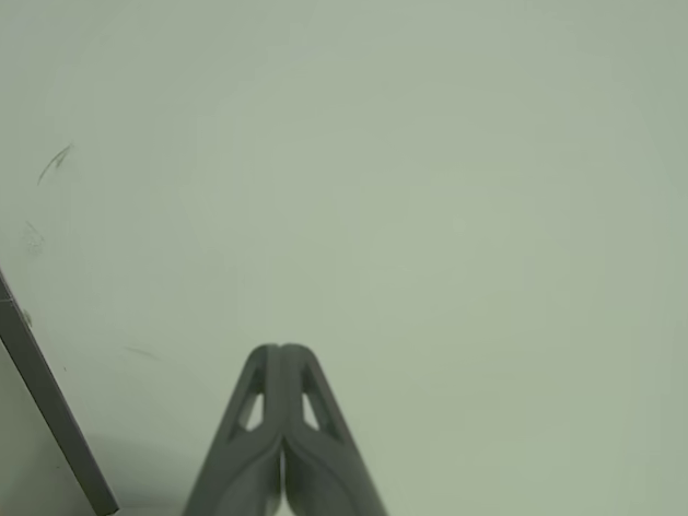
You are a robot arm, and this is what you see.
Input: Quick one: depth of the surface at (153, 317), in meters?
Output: about 0.625 m
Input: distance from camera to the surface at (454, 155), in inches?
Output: about 20.7 in
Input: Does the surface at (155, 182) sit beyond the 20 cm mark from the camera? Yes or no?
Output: yes
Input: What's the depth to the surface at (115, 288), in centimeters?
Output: about 60.7 cm
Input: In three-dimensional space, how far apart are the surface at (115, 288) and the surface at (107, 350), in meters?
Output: about 0.098 m
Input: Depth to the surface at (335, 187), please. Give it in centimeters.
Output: about 54.3 cm
